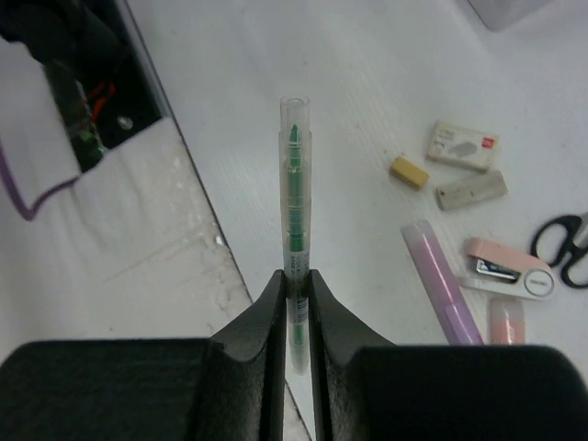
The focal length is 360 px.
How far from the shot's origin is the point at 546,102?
31.2 cm

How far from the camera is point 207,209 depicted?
358mm

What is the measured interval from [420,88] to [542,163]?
125 mm

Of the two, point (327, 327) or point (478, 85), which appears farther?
point (478, 85)

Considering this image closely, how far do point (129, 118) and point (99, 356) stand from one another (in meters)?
0.407

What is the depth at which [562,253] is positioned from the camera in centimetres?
29.2

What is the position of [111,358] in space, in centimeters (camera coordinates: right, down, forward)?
(-1.8, 1.2, 3.3)

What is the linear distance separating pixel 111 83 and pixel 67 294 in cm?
23.3

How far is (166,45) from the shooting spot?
396mm

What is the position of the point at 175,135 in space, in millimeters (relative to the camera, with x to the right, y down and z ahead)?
(-130, -94, 374)

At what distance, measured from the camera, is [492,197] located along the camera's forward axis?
1.021ft

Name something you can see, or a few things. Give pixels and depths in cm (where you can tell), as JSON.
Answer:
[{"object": "grey eraser", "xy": [471, 189], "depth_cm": 30.5}, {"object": "small yellow block", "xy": [409, 171], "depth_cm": 30.8}, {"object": "thin green pen", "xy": [294, 197]}, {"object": "purple marker", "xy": [442, 282], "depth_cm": 30.0}]

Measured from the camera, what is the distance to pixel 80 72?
37.2 centimetres

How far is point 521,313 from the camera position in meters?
0.290

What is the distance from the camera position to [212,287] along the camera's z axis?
1.137 ft

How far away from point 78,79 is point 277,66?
0.222 m

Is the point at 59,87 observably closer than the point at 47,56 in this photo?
No

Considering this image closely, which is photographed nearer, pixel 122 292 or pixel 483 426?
pixel 483 426
